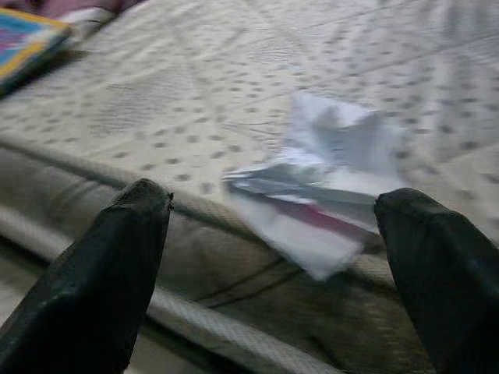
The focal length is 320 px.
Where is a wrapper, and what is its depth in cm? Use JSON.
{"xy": [323, 182], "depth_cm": 13.4}
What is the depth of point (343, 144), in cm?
14.3
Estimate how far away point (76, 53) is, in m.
0.36
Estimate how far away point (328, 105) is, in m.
0.15
